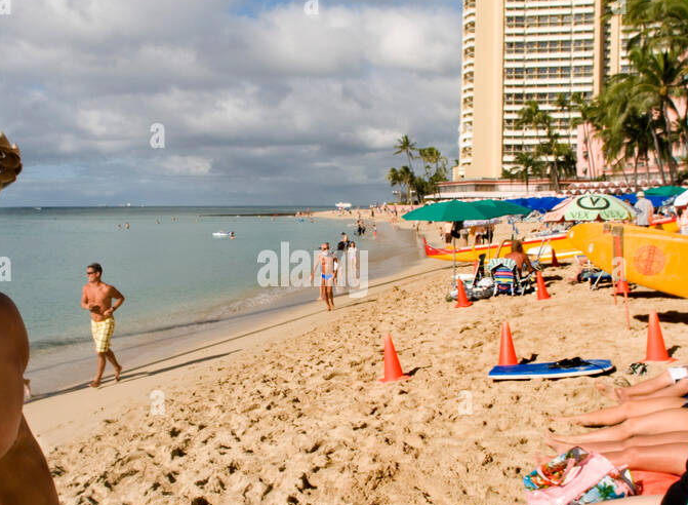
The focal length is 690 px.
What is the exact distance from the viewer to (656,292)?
13.2 meters

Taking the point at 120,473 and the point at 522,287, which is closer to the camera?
the point at 120,473

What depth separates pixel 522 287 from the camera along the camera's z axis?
15.3 meters

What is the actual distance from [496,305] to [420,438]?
8182 millimetres

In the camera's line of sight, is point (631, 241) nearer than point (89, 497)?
No

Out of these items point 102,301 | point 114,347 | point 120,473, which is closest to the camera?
point 120,473

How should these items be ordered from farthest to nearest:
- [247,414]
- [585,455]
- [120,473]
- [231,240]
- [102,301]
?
[231,240] > [102,301] > [247,414] > [120,473] > [585,455]

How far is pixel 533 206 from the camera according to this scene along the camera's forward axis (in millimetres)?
25811

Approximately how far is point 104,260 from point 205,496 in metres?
39.2

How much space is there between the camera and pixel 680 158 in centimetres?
6242

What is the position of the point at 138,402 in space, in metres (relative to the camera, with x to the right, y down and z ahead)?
(-2.78, 2.04, 9.07)

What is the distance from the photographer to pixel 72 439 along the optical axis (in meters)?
7.56

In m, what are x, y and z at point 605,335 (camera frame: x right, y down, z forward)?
(3.75, 1.21, 10.04)

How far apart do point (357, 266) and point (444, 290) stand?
14.5 metres

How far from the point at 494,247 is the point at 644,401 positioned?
1639cm

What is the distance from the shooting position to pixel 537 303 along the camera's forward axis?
45.2 feet

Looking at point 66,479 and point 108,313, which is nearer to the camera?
point 66,479

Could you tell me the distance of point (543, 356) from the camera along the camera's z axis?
9203 millimetres

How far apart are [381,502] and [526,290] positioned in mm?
10976

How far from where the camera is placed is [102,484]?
5.75 metres

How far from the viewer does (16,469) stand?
193 cm

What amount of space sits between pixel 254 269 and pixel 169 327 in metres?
16.8

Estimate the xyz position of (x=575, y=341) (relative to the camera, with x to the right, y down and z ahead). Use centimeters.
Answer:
(329, 128, 990)
